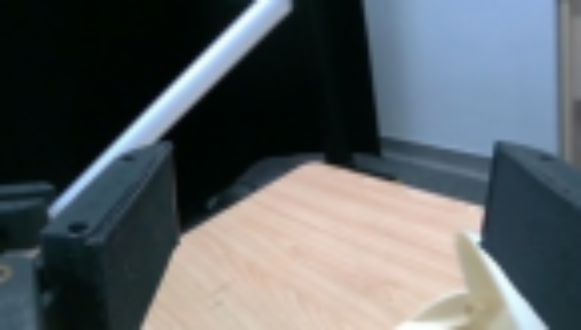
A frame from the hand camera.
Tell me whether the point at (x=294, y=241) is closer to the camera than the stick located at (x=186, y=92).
nope

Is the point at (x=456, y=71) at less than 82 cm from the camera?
nope

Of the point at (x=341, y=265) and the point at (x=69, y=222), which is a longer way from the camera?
point at (x=341, y=265)

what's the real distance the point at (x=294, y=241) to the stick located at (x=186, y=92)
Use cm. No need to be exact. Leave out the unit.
40

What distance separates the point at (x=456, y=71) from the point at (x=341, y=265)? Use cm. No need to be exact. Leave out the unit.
131

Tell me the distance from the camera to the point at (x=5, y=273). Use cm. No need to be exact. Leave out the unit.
6

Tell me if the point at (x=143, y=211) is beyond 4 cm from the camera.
yep

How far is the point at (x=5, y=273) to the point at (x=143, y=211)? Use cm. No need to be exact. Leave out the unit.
2

